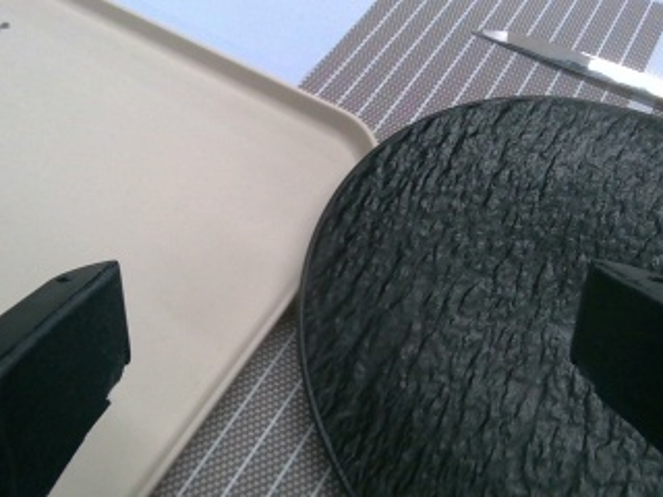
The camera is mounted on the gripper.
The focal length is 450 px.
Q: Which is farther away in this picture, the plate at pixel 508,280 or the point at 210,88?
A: the point at 210,88
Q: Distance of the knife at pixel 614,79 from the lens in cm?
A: ~24.6 cm
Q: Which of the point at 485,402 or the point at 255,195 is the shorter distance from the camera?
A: the point at 485,402
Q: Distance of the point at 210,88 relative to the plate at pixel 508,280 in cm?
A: ~17.6 cm
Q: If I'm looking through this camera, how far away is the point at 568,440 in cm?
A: ~15.4 cm
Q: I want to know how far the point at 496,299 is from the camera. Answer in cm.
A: ~17.7 cm
